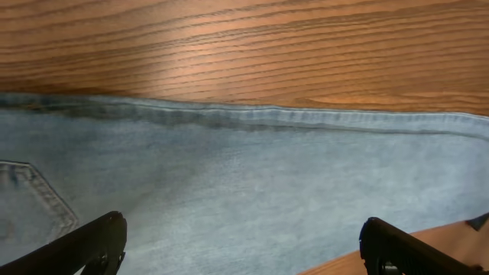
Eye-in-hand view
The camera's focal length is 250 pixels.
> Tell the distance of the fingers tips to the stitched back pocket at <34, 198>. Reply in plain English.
Estimated at 8.4 inches.
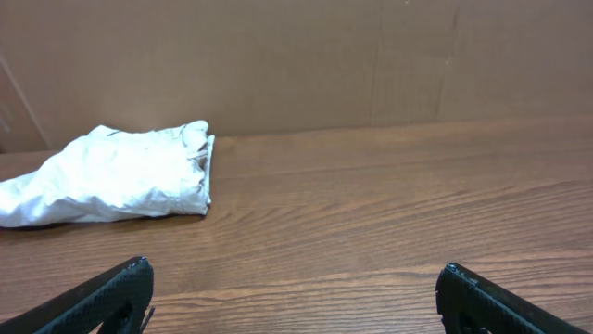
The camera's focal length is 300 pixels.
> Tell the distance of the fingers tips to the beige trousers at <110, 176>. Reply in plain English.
Estimated at 15.8 inches.
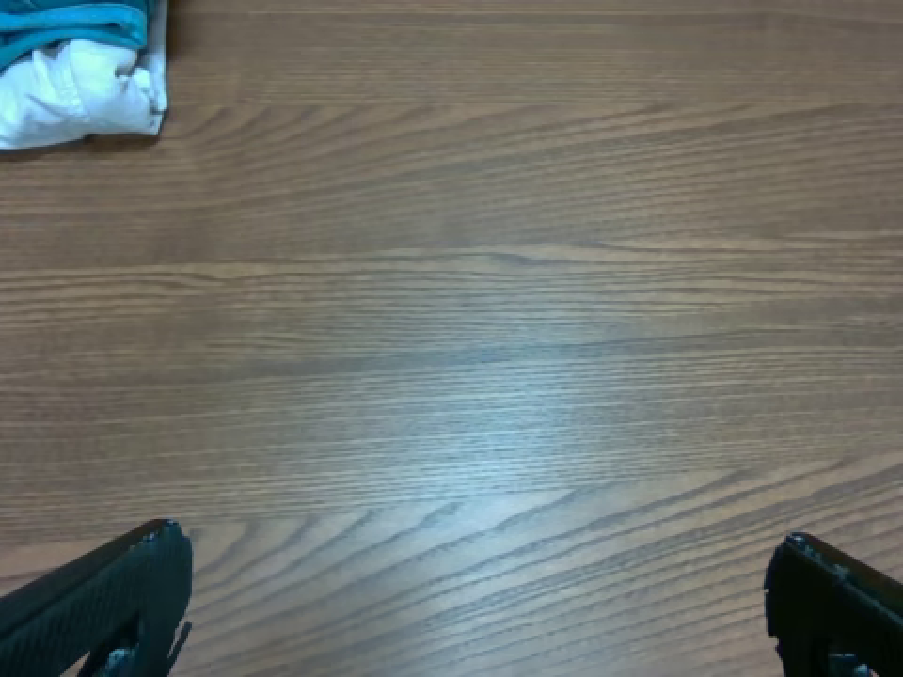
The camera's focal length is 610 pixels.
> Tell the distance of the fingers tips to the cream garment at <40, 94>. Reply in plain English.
Estimated at 16.2 inches.
